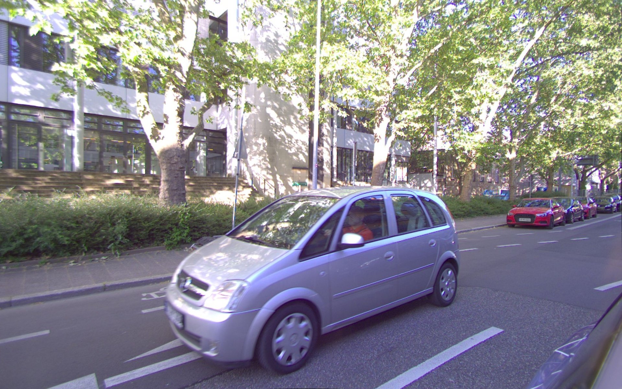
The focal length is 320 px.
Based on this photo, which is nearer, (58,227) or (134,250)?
(58,227)

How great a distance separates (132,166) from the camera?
2213 cm

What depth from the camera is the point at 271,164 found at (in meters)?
19.3

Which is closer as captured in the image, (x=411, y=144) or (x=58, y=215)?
(x=58, y=215)

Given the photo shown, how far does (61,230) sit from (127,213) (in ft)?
4.01

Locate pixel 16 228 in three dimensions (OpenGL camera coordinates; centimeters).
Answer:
(-550, -69, -609)

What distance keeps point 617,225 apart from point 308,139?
16526 millimetres

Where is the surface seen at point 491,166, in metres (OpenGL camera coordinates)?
(28.04, 3.57, -48.83)

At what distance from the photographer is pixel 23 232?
619 cm

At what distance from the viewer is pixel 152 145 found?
28.2 ft

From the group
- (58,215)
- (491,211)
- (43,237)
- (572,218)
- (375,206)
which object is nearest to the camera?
(375,206)

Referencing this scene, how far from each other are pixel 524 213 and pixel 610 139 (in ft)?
101

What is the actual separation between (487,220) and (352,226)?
15.9 meters

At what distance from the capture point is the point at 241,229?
13.5ft

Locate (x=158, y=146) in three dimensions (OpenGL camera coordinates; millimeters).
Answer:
(-3934, 1125, -8509)

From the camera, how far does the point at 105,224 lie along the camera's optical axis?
7.02 meters

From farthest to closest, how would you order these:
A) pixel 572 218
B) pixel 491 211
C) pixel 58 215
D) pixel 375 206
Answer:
pixel 491 211
pixel 572 218
pixel 58 215
pixel 375 206

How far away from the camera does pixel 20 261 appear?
19.9 feet

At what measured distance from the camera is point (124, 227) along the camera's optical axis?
23.8 feet

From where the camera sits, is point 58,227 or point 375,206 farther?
point 58,227

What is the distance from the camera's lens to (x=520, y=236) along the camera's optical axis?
11.9 m

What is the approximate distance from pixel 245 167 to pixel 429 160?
32061 mm

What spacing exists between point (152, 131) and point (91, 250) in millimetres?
3275
